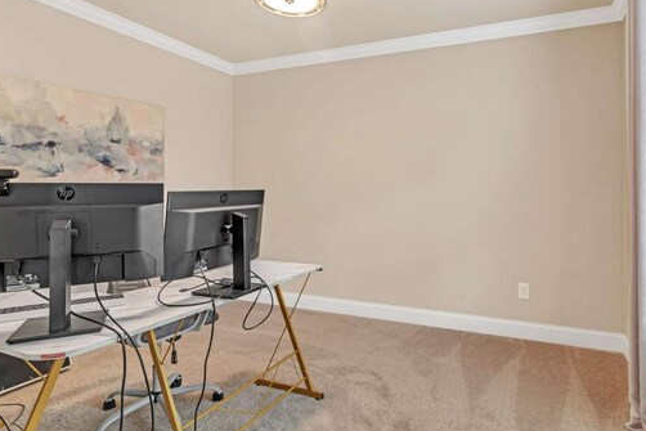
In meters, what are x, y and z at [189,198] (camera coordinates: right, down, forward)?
(-0.55, -0.07, 1.77)

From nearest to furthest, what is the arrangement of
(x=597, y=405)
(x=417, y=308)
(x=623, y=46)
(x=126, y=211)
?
(x=126, y=211) < (x=597, y=405) < (x=623, y=46) < (x=417, y=308)

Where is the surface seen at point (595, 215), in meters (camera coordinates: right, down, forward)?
(2.05, 0.00, 2.98)

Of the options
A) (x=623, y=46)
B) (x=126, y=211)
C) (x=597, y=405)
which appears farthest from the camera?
(x=623, y=46)

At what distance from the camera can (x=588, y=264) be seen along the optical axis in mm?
3013

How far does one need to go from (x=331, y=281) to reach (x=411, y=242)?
90 cm

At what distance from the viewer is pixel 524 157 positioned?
3.19 metres

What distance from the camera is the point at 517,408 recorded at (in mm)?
2232

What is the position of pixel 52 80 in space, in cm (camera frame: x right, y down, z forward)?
(-192, -97, 307)

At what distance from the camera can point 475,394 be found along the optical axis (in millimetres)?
2400

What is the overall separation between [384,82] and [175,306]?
9.18ft

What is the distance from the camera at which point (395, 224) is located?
374cm

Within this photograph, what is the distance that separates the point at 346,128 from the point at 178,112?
1.60 meters

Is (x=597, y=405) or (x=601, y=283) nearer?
(x=597, y=405)

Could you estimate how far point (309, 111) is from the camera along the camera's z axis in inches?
163

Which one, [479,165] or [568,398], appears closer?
[568,398]

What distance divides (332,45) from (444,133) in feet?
4.37

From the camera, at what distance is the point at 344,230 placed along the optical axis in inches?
158

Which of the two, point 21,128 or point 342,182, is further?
point 342,182

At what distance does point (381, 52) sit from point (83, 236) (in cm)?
301

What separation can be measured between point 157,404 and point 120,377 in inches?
22.4

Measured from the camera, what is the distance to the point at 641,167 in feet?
6.11

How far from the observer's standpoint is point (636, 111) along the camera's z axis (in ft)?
6.24
